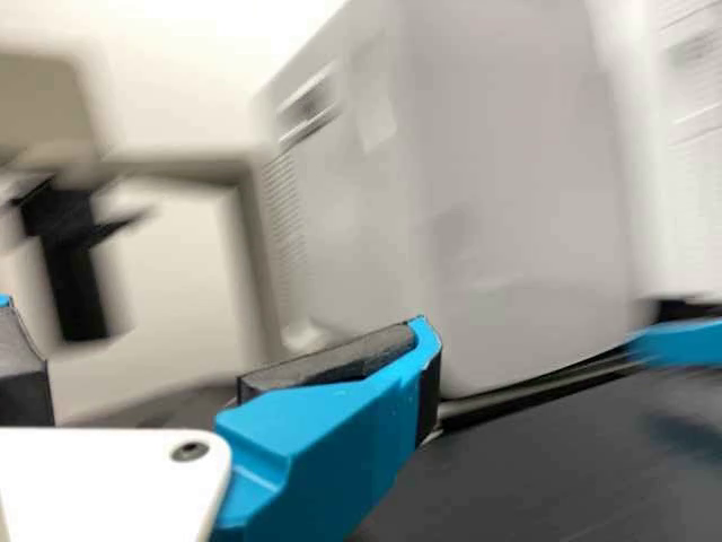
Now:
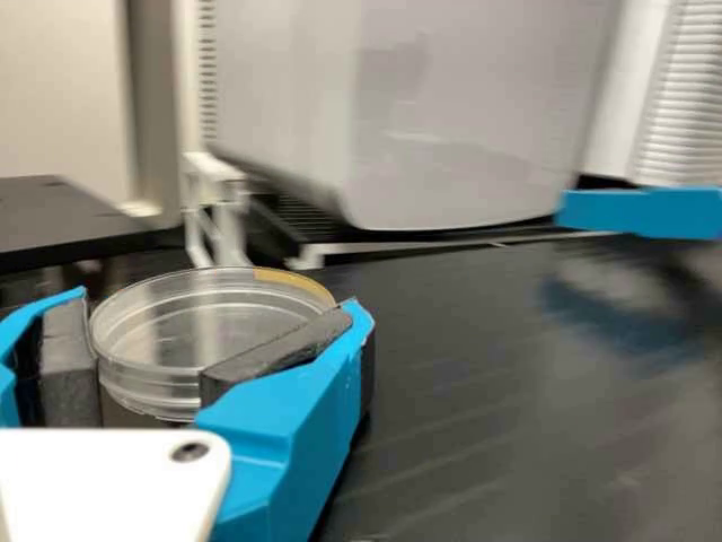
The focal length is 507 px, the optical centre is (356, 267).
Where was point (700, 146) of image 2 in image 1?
out of view
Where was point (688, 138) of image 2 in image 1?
out of view
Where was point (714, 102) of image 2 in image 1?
out of view
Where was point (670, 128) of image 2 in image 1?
out of view
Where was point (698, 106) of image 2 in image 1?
out of view
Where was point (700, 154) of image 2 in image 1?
out of view
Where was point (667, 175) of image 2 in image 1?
out of view
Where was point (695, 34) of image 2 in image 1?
out of view
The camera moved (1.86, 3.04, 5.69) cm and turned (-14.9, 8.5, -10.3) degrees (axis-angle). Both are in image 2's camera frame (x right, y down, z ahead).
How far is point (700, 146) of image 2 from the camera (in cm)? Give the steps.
In image 1: out of view, so can't triangulate
Depth by eye ~ 43.4 cm
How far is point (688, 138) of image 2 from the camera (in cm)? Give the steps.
In image 1: out of view, so can't triangulate
Depth by eye ~ 42.9 cm
